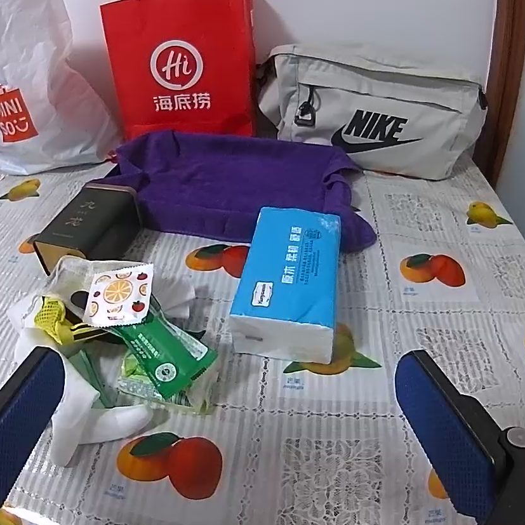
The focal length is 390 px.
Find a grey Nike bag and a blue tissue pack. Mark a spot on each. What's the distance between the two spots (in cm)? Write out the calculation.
Grey Nike bag: pixel (407, 117), depth ≈ 52.3 cm
Blue tissue pack: pixel (284, 304), depth ≈ 31.7 cm
Gap in the image plane ≈ 32.2 cm
Depth gap = 52.3 − 31.7 = 20.6 cm
Distance = √(gap in the image plane² + depth gap²) = √(32.2² + 20.6²) = 38.2 cm
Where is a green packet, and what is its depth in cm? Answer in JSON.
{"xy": [167, 352], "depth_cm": 30.5}
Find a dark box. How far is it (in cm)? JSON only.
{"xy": [100, 223], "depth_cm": 41.3}
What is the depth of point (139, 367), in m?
0.310
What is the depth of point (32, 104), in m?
0.532
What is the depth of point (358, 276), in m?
0.413
